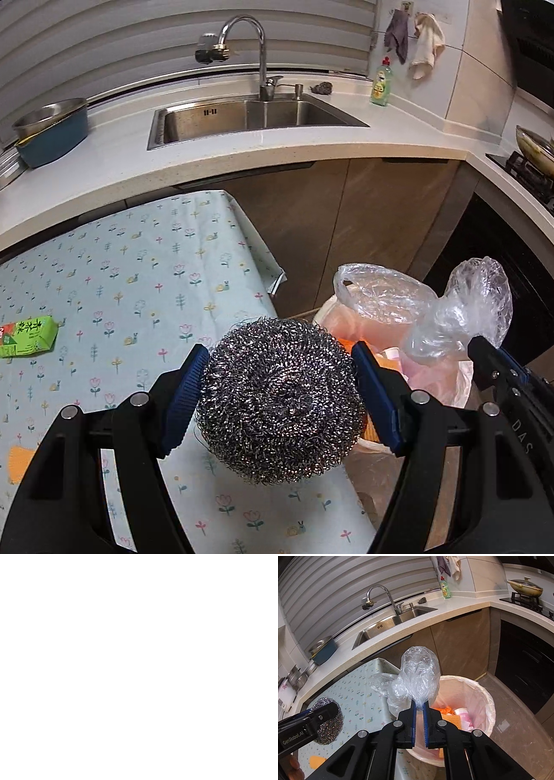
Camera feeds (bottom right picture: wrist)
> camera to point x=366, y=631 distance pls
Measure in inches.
That's 35.7 inches.
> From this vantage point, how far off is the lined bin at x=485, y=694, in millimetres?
The camera is 242 millimetres from the lined bin at x=485, y=694.
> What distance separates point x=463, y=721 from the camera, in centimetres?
The depth is 30.8 centimetres.
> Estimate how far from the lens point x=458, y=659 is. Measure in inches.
About 31.0 inches from the camera.
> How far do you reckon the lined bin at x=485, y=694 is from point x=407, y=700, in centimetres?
Around 22.0 centimetres, point to point.
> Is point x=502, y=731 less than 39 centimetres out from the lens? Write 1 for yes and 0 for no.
0
